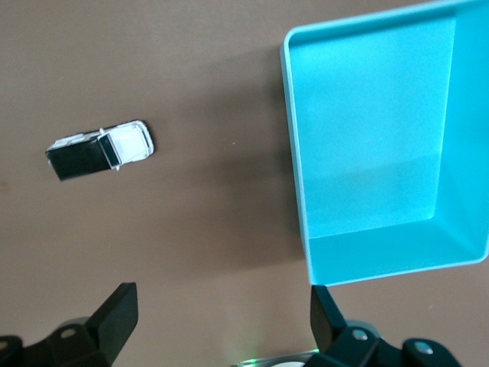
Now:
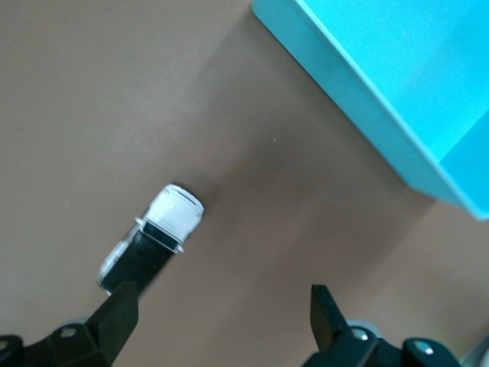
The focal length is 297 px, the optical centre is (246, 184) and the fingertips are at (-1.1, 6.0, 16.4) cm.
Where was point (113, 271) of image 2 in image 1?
[61, 150]
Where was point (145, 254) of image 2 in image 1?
[90, 155]
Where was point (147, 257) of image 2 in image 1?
[91, 158]
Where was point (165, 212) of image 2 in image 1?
[123, 138]
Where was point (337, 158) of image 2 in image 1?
[267, 185]
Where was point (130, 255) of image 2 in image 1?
[80, 148]
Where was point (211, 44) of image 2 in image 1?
[236, 49]
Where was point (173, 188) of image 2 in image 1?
[140, 126]
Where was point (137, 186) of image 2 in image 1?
[118, 105]
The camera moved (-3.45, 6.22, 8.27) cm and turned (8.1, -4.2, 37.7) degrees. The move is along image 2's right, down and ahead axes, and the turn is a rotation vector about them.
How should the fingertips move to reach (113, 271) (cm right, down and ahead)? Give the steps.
Match in image 1: (61, 150)
Lens distortion: small
Corrected for the turn = (61, 150) rotated by (-8.1, 4.2, -37.7) degrees = (116, 301)
Shift in y = 301 - 271 = 30 px
Pixels from centre = 301 - 184 = 117 px
Depth = (focal length * move down - pixels from centre * move ahead) / shift = (297 * 6.22 - 117 * 8.27) / 30 = (1847.34 - 967.59) / 30 = 879.75 / 30 = 29.3 cm
Right of the camera ~ -13.3 cm
Down from the camera ~ 8.7 cm
From the fingertips = (right, down, depth) - fingertips = (-13.3, 8.7, 29.3) - (-1.1, 6.0, 16.4) = (-12.2, 2.7, 12.9) cm
Between the fingers? no
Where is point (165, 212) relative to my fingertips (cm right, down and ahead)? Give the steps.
Match in image 1: (123, 138)
Lens distortion: small
Corrected for the turn = (123, 138) rotated by (-8.1, 4.2, -37.7) degrees = (157, 254)
Shift in y = 254 - 212 = 42 px
Pixels from centre = 254 - 184 = 70 px
Depth = (focal length * move down - pixels from centre * move ahead) / shift = (297 * 6.22 - 70 * 8.27) / 42 = (1847.34 - 578.9) / 42 = 1268.44 / 42 = 30.2 cm
Right of the camera = (x - centre x) * depth / focal length = (165 - 246) * 30.2 / 297 = -8.2 cm
Down from the camera = (y - centre y) * depth / focal length = (212 - 184) * 30.2 / 297 = 2.8 cm
From the fingertips = (right, down, depth) - fingertips = (-8.2, 2.8, 30.2) - (-1.1, 6.0, 16.4) = (-7.1, -3.2, 13.8) cm
Between the fingers? no
